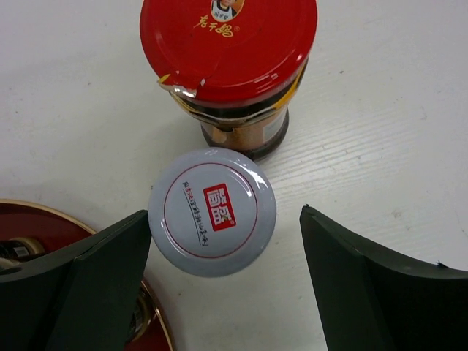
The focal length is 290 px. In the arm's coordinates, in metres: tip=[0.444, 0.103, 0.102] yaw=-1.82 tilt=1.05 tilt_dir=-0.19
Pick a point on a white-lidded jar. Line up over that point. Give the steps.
White-lidded jar: pixel (211, 213)
Where the gripper would land: (225, 215)
Error right in the picture ≈ -0.004 m
Error up in the picture ≈ 0.001 m
Picture right, in the arm's axes = (cos(yaw), sin(yaw)) = (cos(-1.82), sin(-1.82)) = (-0.247, -0.969)
Picture up, in the arm's axes = (-sin(yaw), cos(yaw)) = (0.969, -0.247)
Move = error right × picture right + error up × picture up = -0.004 × (-0.247, -0.969) + 0.001 × (0.969, -0.247) = (0.002, 0.004) m
Goal = tip + move = (0.444, 0.103) + (0.002, 0.004) = (0.446, 0.107) m
Length of the move = √(0.002² + 0.004²) = 0.004 m
Lined up already (within 0.02 m)? 0.004 < 0.02, so yes
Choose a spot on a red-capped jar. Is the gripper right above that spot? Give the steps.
Red-capped jar: pixel (227, 51)
Where the gripper would land: (225, 215)
Error right in the picture ≈ 0.009 m
Error up in the picture ≈ 0.054 m
Picture right, in the arm's axes = (cos(yaw), sin(yaw)) = (cos(-1.82), sin(-1.82)) = (-0.247, -0.969)
Picture up, in the arm's axes = (-sin(yaw), cos(yaw)) = (0.969, -0.247)
Move = error right × picture right + error up × picture up = 0.009 × (-0.247, -0.969) + 0.054 × (0.969, -0.247) = (0.050, -0.022) m
Goal = tip + move = (0.444, 0.103) + (0.050, -0.022) = (0.494, 0.081) m
Length of the move = √(0.050² + (-0.022)²) = 0.055 m
Lined up (within 0.02 m)? 0.055 ≥ 0.02, so no
